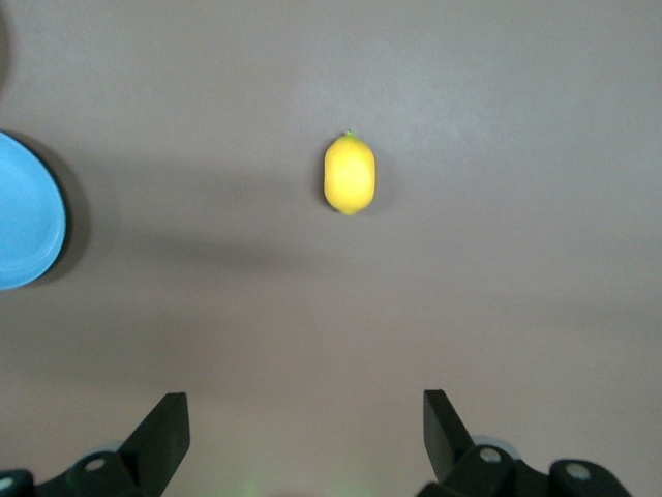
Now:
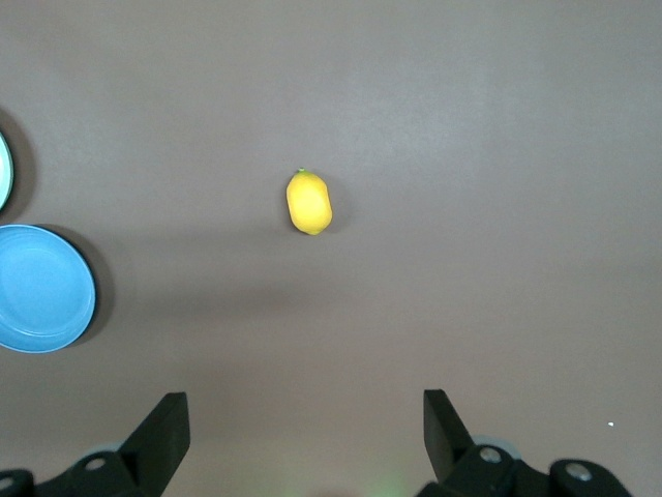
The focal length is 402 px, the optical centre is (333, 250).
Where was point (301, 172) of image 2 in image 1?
[347, 136]
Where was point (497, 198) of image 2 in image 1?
[559, 214]
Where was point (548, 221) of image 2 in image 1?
[607, 251]
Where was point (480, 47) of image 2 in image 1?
[593, 30]
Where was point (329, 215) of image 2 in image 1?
[370, 196]
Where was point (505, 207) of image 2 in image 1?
[565, 226]
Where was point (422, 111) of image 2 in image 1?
[504, 93]
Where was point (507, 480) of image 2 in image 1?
on the gripper
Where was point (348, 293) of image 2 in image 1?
[366, 287]
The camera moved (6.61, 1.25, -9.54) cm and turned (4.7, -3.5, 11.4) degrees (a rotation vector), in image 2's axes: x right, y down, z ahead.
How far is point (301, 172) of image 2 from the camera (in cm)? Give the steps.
Same point in image 1: (347, 136)
Lens distortion: small
Corrected for the turn = (347, 136) rotated by (-4.7, 3.5, -11.4) degrees = (352, 168)
Parallax in x = 352 - 301 = 51 px
Pixels from centre = 352 - 333 = 19 px
Depth = (focal length · move right - pixels from centre · move ahead) / parallax = (402 · 6.61 - 19 · (-9.54)) / 51 = (2657.22 - (-181.26)) / 51 = 2838.48 / 51 = 55.7 cm
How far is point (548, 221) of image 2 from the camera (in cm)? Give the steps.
Same point in image 1: (607, 251)
Lens distortion: small
Corrected for the turn = (607, 251) rotated by (-4.7, 3.5, -11.4) degrees = (642, 225)
Parallax in x = 642 - 548 = 94 px
Pixels from centre = 642 - 333 = 309 px
Depth = (focal length · move right - pixels from centre · move ahead) / parallax = (402 · 6.61 - 309 · (-9.54)) / 94 = (2657.22 - (-2947.86)) / 94 = 5605.08 / 94 = 59.6 cm
